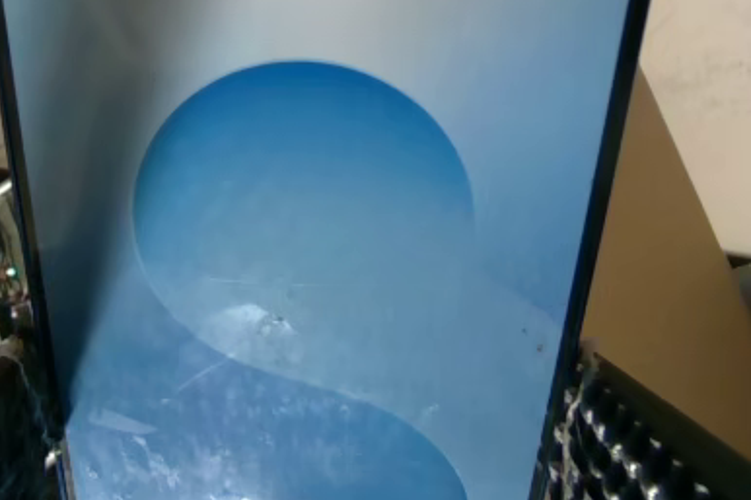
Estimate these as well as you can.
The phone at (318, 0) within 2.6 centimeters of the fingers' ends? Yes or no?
No

